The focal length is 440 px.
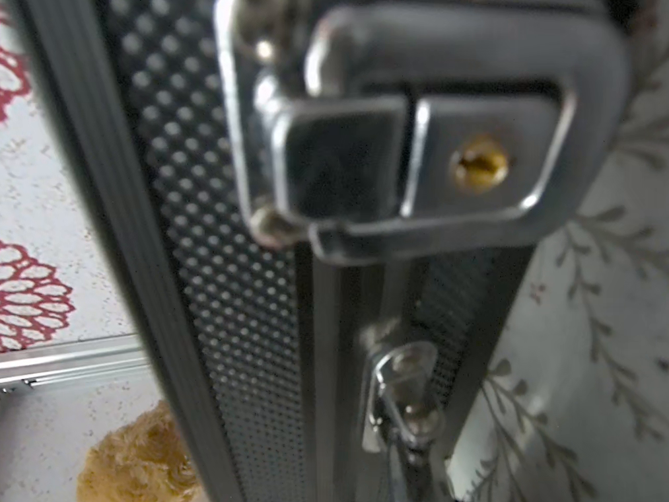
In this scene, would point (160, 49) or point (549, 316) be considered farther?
point (549, 316)

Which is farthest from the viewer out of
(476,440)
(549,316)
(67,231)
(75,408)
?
(75,408)

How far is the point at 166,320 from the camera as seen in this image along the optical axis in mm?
65

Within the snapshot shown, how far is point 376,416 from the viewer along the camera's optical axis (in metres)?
0.083

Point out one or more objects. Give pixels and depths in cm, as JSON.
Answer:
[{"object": "silver handle", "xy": [417, 488], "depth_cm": 7.0}, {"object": "silver latch", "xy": [431, 118], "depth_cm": 4.1}]

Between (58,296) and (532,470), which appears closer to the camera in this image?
(532,470)

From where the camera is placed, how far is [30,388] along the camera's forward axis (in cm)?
56.3

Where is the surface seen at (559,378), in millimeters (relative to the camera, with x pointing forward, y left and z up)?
(70, -39, -20)

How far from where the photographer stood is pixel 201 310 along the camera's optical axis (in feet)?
0.212

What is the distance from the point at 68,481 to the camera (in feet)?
1.675

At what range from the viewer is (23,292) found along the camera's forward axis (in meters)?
0.500

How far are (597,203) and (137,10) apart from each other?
57 millimetres

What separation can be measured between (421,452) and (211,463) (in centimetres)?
4.4

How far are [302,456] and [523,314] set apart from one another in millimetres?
54

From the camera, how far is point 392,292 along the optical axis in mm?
68

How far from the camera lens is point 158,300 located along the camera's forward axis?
62 mm

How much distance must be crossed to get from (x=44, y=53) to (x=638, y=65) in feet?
0.203

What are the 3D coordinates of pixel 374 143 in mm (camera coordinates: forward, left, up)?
(42, -4, 9)
